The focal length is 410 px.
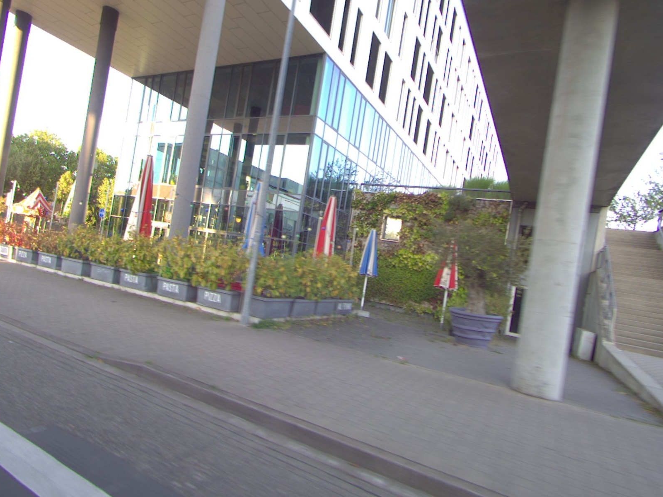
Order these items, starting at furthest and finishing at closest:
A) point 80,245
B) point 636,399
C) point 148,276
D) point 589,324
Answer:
point 589,324, point 80,245, point 148,276, point 636,399

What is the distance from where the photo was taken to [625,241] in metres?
22.8

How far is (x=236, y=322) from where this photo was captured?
7961 mm

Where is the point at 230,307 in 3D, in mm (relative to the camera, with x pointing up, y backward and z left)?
(-1174, -8276, 2089)

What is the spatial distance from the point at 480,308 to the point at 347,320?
11.0 ft

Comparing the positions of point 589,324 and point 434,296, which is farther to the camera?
point 434,296

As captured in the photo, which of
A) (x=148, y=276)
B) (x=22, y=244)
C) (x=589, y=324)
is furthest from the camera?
(x=589, y=324)

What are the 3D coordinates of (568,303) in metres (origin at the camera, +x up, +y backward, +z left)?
(-0.72, -5.71, -3.19)

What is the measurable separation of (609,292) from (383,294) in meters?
9.85

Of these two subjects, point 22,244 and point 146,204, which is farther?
point 146,204

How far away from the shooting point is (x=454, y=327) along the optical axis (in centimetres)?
1025

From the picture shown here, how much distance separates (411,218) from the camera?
21.0 meters

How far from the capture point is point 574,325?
580 centimetres

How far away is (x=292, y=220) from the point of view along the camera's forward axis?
1921cm

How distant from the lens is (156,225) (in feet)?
72.4

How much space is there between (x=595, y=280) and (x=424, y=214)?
7.59 metres

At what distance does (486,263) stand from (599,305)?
6.31 meters

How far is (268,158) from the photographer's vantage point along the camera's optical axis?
7.95m

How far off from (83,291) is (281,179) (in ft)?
36.3

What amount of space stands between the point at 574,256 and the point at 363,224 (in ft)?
54.4

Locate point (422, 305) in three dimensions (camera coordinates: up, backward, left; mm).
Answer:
(-2710, -20436, -4429)

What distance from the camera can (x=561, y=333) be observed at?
5677 mm

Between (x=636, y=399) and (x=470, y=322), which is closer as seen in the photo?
(x=636, y=399)
